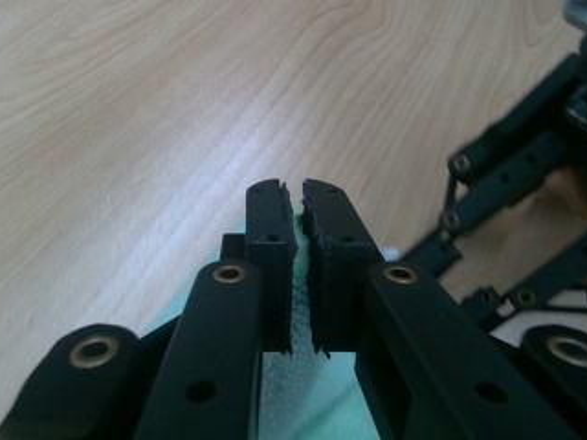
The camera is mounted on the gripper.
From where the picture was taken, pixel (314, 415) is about 15.0 centimetres away.
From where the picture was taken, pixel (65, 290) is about 15.8 centimetres away.
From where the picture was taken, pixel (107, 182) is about 17.9 centimetres away.
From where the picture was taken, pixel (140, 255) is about 17.0 centimetres away.
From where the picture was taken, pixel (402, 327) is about 6.3 centimetres away.
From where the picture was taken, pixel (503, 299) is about 14.7 centimetres away.
